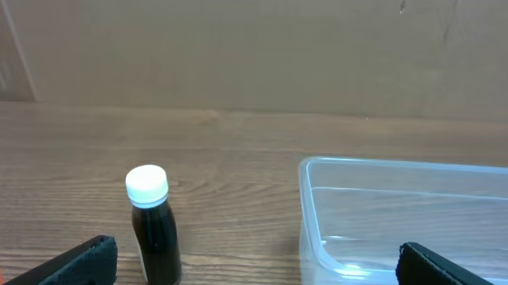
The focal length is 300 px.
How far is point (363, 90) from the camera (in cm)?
61.1
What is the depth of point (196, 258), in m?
0.292
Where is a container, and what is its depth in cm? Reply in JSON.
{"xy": [465, 210], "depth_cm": 28.3}
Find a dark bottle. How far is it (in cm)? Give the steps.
Pixel: (148, 187)
Edges: (135, 233), (175, 225)
Span in the image = √((175 - 135)² + (233 - 225)²) = 41 px
Actual span ≈ 3.0 cm
Depth = focal length × actual span / span in the image = 300 × 3.0 / 41 = 22.0 cm
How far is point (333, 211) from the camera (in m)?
0.301
